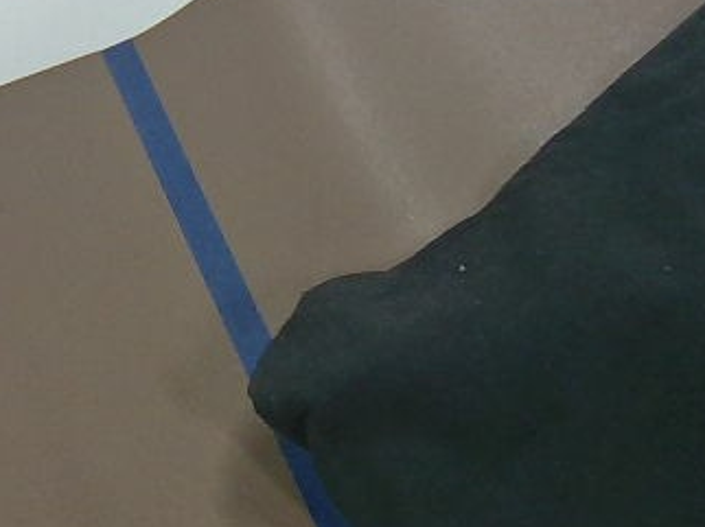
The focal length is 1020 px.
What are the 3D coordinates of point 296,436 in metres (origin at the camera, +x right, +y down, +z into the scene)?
(-0.014, 0.042, 0.249)

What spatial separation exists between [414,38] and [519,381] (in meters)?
0.119

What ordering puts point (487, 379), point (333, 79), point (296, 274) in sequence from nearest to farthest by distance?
point (487, 379) < point (296, 274) < point (333, 79)

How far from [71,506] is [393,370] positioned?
0.293 feet

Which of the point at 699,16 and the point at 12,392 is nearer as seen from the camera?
the point at 12,392

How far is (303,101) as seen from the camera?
0.305 metres

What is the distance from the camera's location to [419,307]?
10.21 inches

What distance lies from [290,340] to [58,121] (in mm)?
105

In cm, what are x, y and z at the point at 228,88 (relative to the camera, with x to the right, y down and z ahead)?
(-3.7, -5.2, 30.7)

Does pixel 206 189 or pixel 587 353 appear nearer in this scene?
pixel 587 353

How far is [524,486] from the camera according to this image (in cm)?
24.8

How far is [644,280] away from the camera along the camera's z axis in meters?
0.267

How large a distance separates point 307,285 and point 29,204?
0.275 ft

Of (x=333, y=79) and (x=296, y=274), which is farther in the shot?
(x=333, y=79)

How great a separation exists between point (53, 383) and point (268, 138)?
0.305 feet

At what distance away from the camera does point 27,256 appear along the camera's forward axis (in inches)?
11.22

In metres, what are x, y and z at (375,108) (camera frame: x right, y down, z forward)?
(0.007, -0.046, 0.306)

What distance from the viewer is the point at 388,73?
31.1 cm

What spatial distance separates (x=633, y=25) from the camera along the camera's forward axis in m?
0.321

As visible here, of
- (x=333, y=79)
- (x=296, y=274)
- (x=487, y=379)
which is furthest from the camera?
(x=333, y=79)

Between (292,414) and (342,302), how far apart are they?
34mm

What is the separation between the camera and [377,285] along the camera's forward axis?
0.882 ft

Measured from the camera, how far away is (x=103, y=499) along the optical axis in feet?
0.846
